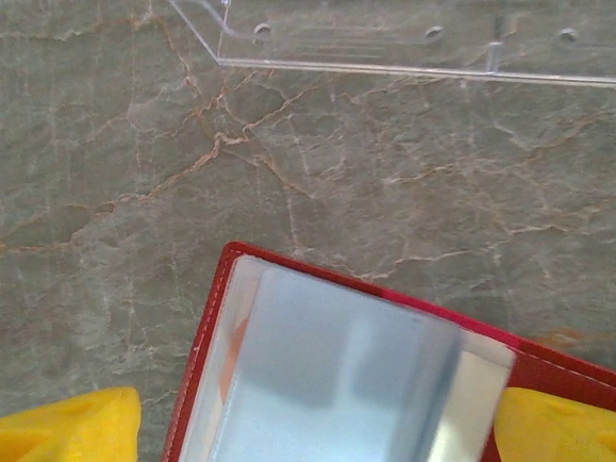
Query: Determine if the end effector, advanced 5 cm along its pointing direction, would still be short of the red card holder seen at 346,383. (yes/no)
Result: No
